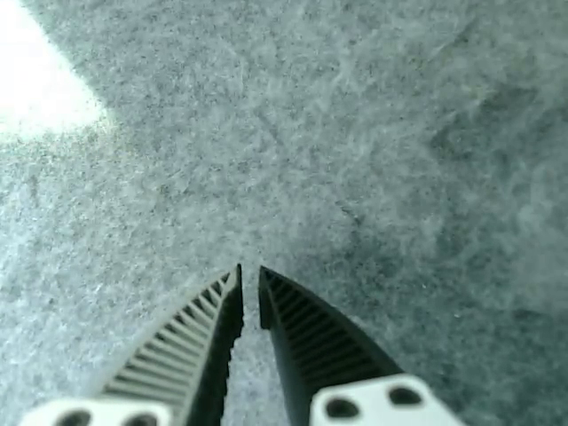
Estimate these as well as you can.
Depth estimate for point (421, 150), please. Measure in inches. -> Estimated at 5.7 in.
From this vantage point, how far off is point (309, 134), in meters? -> Close to 0.156 m.
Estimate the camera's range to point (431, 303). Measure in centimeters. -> The depth is 13.4 cm.
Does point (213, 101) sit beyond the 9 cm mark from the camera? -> Yes
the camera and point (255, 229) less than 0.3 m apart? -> Yes
